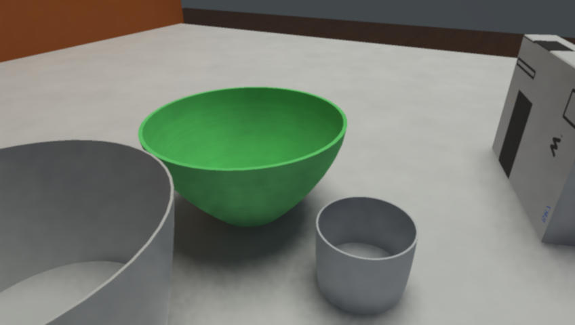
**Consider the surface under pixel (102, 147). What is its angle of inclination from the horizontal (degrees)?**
83

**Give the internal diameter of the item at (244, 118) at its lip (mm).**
131

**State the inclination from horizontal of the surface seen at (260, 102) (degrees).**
71

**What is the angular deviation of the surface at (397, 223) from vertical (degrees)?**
1

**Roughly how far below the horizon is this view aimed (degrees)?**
29

